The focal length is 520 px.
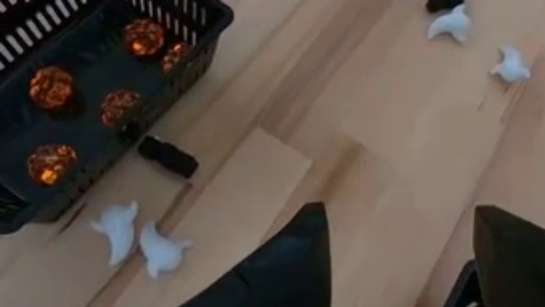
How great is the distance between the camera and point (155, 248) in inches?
11.48

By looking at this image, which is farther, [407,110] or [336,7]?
[336,7]

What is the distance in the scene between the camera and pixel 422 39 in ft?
1.165

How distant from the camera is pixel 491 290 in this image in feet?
0.299

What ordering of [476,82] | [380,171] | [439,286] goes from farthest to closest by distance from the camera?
[476,82] → [380,171] → [439,286]

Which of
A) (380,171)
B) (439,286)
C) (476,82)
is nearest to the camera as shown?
(439,286)

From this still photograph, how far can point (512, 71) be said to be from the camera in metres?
0.337

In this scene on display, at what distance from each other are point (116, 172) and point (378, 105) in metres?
0.163

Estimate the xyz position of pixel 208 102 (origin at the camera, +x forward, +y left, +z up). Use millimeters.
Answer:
(335, 38, 32)

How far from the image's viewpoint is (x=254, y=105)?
334mm

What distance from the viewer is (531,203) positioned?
1.012 ft

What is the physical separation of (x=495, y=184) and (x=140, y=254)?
214mm

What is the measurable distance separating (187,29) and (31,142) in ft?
0.357

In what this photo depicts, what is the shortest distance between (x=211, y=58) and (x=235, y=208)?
9.1cm

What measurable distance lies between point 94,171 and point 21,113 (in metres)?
0.069

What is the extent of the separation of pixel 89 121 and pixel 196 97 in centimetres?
6.2

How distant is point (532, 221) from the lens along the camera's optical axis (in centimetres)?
30.4

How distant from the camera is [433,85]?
34.1cm

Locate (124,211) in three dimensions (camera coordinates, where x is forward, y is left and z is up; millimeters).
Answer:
(300, 78, -31)

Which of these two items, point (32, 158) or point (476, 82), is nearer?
point (32, 158)

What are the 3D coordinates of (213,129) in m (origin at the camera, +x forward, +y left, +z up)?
(0.328, 0.035, 0.015)

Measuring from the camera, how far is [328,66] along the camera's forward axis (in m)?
0.345

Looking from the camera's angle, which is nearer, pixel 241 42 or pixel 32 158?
pixel 32 158
